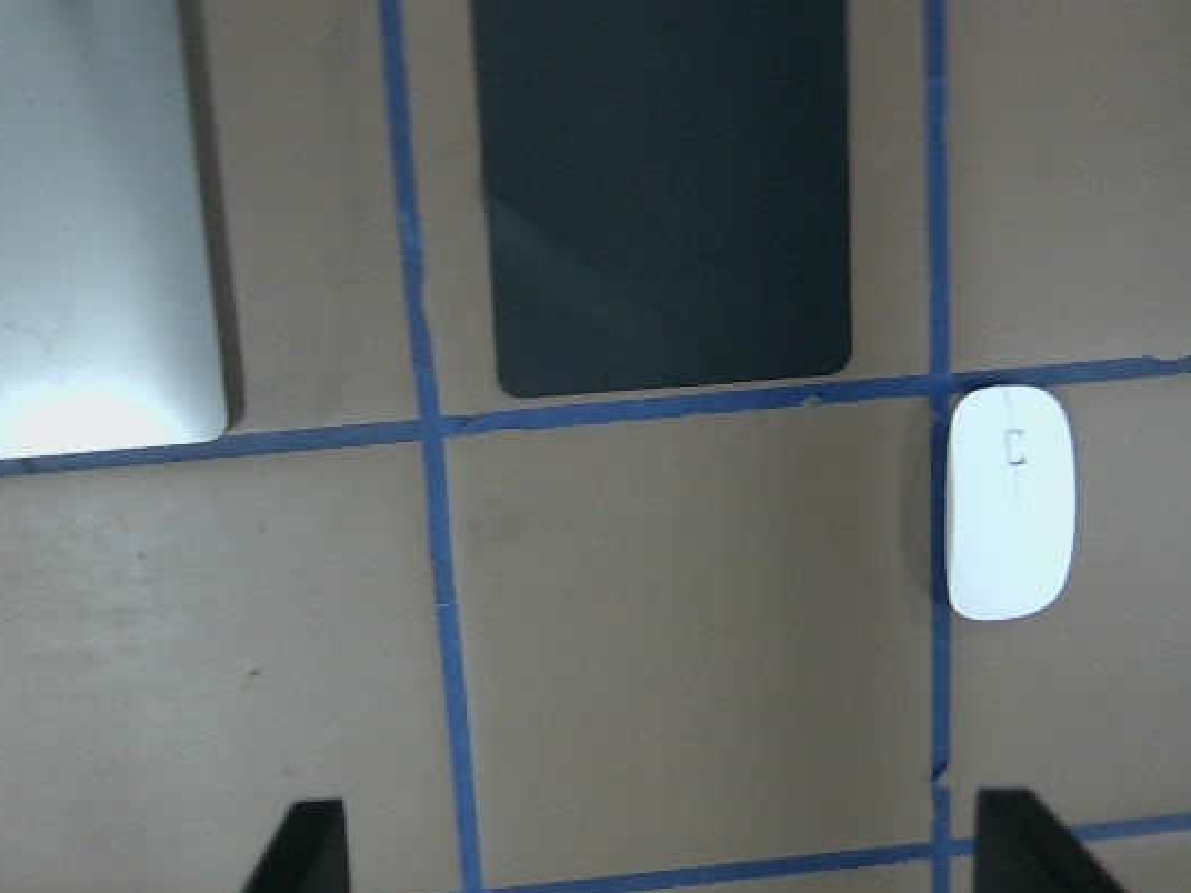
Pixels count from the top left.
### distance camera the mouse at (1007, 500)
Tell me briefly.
Roughly 0.488 meters.

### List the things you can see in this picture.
White mouse, dark flat pad, silver panel, blue tape, gripper tips

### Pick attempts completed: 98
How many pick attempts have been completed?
98 pick attempts have been completed.

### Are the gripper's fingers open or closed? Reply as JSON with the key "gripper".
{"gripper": "open"}

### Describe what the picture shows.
A brown surface marked into a grid with blue tape holds a white computer mouse, a dark flat pad and a silver panel, with two dark gripper tips at the bottom edge.

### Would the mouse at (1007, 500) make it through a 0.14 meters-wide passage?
yes

